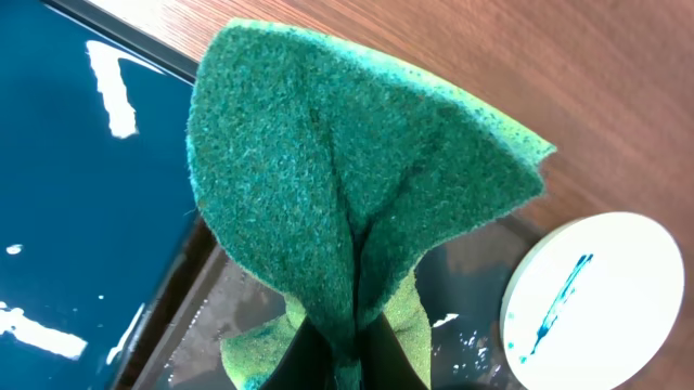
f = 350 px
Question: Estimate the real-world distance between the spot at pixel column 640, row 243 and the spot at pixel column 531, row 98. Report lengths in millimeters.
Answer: approximately 172 millimeters

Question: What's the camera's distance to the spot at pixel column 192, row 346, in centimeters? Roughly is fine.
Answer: approximately 26 centimeters

